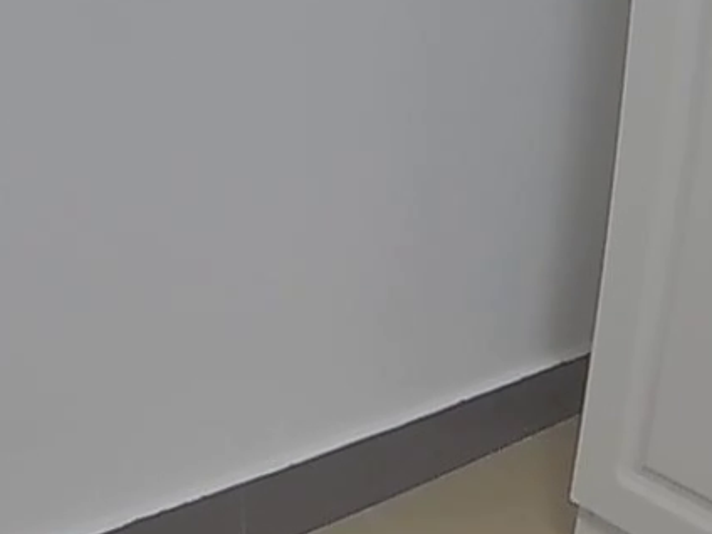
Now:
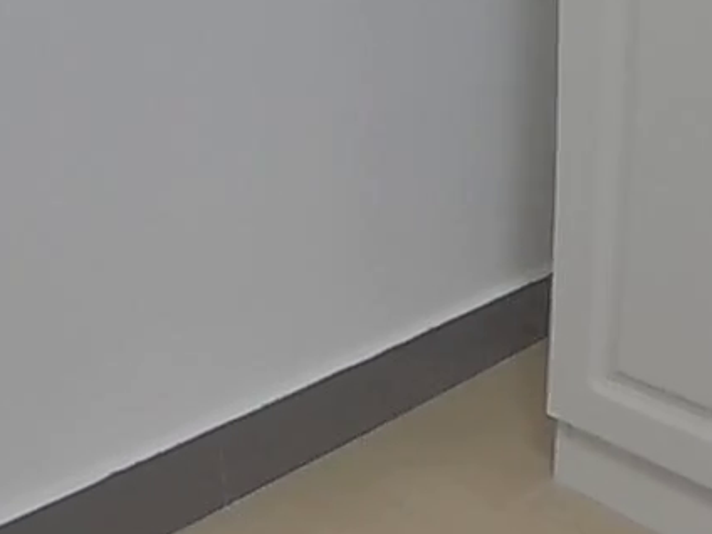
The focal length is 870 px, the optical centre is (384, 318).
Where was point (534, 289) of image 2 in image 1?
[567, 370]
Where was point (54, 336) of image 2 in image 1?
[95, 381]
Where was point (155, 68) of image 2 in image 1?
[219, 127]
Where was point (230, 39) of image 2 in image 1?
[295, 104]
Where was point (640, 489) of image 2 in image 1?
out of view
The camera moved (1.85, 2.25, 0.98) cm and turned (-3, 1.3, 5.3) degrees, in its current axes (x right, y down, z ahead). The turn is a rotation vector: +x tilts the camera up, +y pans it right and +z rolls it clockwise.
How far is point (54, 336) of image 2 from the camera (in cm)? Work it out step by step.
In image 1: (95, 381)
Lens distortion: too large to triangulate
Estimated depth: about 68.5 cm
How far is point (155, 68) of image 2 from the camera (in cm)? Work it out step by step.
In image 1: (219, 127)
Lens distortion: too large to triangulate
Estimated depth: about 67.5 cm
